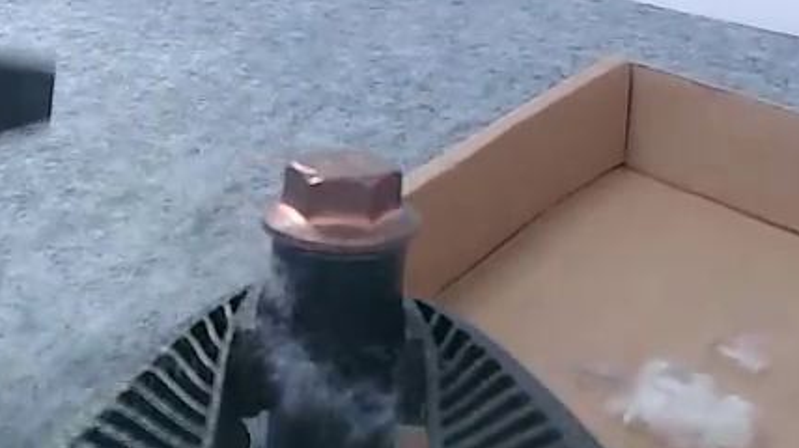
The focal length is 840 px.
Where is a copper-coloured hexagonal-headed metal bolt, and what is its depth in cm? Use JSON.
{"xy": [342, 204], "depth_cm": 10.5}
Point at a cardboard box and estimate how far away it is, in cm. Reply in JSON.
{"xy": [644, 213], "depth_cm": 26.4}
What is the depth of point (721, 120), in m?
0.259
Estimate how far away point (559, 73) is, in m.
0.350
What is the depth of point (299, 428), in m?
0.108
